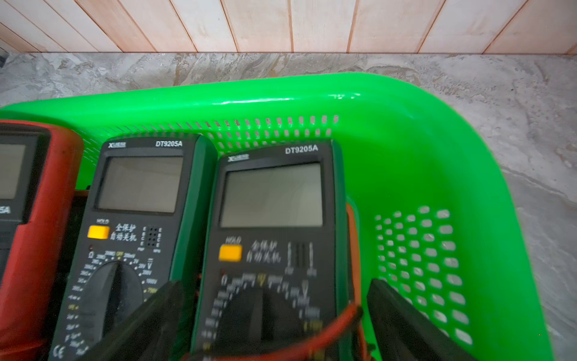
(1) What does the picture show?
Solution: Several digital multimeters lie side by side in a bright green basket with holes in its sides.
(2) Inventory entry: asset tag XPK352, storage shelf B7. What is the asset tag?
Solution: XPK352
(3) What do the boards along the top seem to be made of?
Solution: They seem to be made of wood.
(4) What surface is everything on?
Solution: A grey, marble-patterned surface
(5) What's the camera depth reading for point [436, 168], in millimetres?
Solution: 107 mm from the camera.
